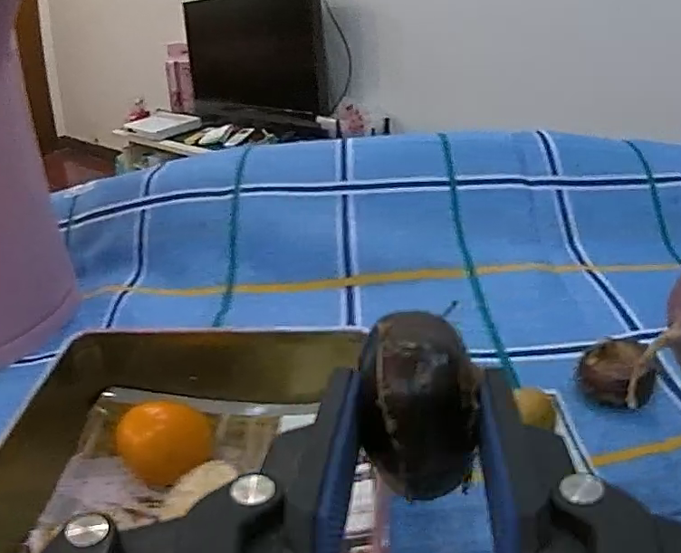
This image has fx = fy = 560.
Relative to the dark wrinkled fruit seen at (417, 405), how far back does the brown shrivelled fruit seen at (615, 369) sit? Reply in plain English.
The depth offset of the brown shrivelled fruit seen at (615, 369) relative to the dark wrinkled fruit seen at (417, 405) is 0.12 m.
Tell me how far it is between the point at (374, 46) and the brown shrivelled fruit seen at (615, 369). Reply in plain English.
The straight-line distance between the point at (374, 46) and the brown shrivelled fruit seen at (615, 369) is 1.65 m.
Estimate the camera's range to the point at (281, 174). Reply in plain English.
The depth at the point at (281, 174) is 0.40 m.
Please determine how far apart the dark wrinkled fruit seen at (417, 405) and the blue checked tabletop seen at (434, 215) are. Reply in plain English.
The real-world distance between the dark wrinkled fruit seen at (417, 405) and the blue checked tabletop seen at (434, 215) is approximately 0.28 m.
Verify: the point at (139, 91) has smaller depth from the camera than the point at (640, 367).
no
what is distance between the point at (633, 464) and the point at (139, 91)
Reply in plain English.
The straight-line distance between the point at (633, 464) and the point at (139, 91) is 3.12 m.
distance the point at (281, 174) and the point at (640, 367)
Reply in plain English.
The 3D distance between the point at (281, 174) and the point at (640, 367) comes to 0.28 m.
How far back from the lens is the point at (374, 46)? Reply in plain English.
From the lens, the point at (374, 46) is about 1.68 m away.
